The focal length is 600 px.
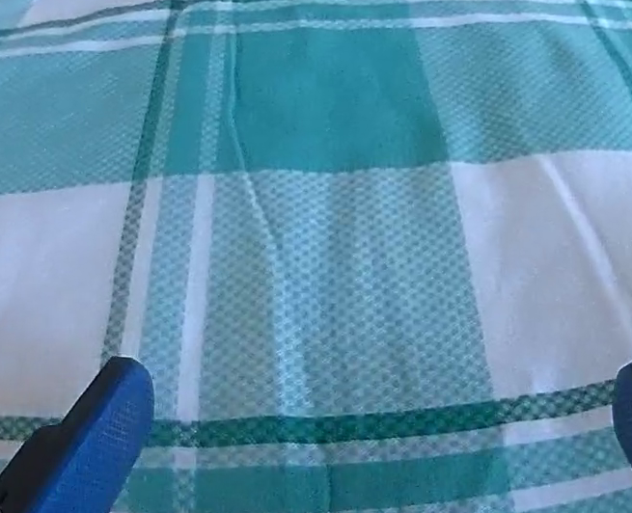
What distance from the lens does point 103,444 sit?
0.315 ft

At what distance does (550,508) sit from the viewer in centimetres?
12.1

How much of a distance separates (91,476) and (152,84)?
152 millimetres

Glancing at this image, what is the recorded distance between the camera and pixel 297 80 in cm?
20.1

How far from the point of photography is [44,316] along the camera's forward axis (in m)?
0.156

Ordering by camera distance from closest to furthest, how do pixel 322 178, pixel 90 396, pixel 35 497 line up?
pixel 35 497 < pixel 90 396 < pixel 322 178

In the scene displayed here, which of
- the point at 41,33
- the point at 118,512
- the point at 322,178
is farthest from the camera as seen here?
the point at 41,33

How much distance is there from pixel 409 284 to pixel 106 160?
0.105 metres

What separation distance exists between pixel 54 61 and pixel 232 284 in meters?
0.133

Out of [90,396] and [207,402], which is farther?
[207,402]

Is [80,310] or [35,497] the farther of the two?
[80,310]

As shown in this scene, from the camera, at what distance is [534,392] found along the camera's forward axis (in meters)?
0.137

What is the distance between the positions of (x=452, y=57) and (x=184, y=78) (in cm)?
9.8

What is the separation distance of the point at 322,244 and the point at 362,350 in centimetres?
3.3

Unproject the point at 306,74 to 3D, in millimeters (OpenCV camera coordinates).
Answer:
(-4, -63, 203)

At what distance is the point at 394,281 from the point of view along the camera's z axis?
157 millimetres

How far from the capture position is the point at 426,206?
0.169 m

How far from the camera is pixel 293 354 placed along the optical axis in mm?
147

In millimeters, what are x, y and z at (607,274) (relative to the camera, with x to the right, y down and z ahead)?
(81, 6, 153)

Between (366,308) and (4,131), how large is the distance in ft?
0.485

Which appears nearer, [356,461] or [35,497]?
[35,497]

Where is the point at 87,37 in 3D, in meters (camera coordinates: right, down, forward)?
(-0.097, -0.088, 0.224)

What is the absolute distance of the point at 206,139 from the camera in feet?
0.615
